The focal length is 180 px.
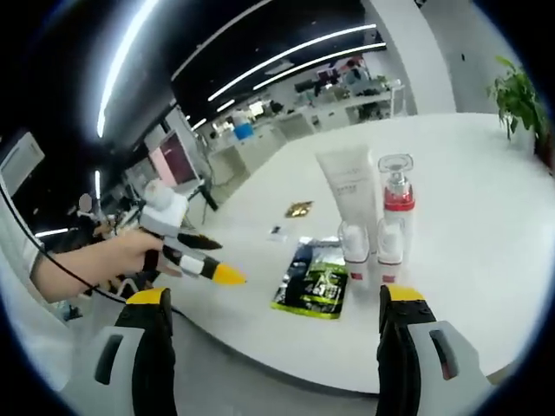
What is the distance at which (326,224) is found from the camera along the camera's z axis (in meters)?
0.381

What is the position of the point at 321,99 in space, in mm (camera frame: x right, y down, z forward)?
(1067, -2501, 3558)

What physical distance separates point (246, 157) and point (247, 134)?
0.423m

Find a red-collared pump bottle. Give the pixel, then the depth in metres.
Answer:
[397, 196], 0.160 metres

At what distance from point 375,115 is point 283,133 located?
1767 millimetres

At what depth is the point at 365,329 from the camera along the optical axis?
0.175 metres

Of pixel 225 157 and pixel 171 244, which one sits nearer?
pixel 171 244

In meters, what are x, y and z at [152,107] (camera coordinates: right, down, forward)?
(-0.433, -0.360, 0.474)

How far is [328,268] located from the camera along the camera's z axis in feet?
0.926

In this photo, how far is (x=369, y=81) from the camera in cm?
276.9

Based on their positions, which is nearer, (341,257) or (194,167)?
(341,257)

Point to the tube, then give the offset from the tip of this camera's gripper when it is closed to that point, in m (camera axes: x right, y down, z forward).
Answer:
(349, 187), offset (0.072, -0.079, 0.065)

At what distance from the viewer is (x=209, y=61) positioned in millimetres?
2766

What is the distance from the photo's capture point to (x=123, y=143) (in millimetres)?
650

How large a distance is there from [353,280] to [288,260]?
157mm

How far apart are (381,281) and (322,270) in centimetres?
11.7

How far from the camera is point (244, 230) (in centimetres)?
50.7

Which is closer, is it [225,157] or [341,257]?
[341,257]

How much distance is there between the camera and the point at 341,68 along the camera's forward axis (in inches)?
124.13
